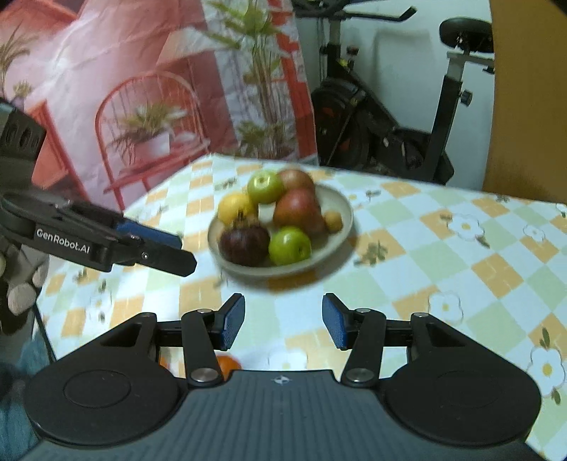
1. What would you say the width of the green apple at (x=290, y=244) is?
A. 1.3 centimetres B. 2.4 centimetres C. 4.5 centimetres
C. 4.5 centimetres
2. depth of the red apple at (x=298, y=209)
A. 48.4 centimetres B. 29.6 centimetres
B. 29.6 centimetres
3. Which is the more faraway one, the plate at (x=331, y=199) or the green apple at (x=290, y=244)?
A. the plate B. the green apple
A. the plate
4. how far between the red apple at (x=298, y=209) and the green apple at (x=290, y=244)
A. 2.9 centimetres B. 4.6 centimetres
B. 4.6 centimetres
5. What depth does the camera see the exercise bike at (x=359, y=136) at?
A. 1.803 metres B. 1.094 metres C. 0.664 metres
B. 1.094 metres
